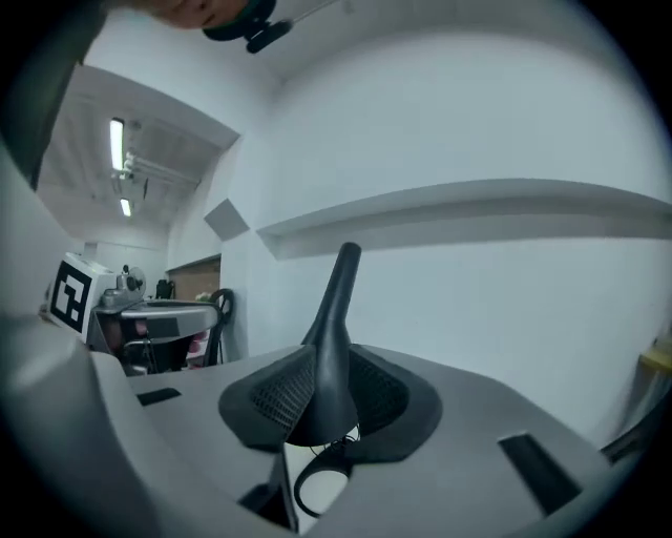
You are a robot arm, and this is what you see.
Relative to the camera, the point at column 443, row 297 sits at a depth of 0.490 meters.
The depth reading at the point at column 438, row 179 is 0.393 meters.
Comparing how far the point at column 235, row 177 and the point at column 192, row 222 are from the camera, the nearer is the point at column 235, row 177.
